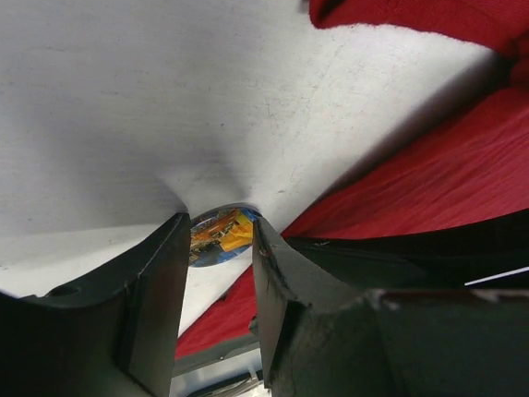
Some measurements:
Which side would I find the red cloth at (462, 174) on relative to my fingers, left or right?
right

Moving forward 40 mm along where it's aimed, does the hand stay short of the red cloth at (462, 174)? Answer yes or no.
yes

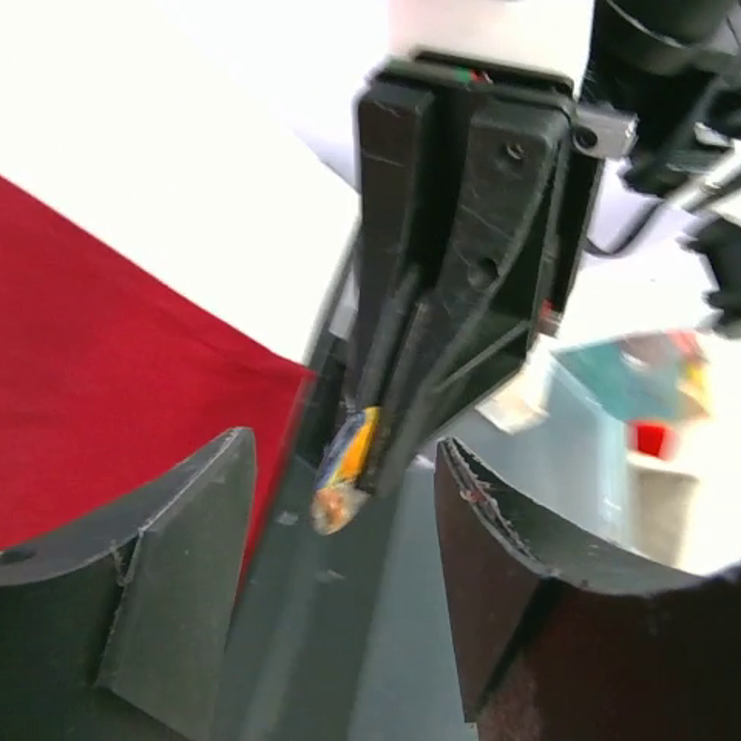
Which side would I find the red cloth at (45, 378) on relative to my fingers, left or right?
left

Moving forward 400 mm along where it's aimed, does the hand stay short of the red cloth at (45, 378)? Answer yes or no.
no

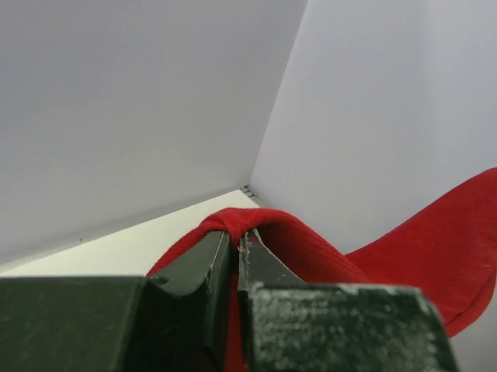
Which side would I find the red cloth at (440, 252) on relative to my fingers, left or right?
right

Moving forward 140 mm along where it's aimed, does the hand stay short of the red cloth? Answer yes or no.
no

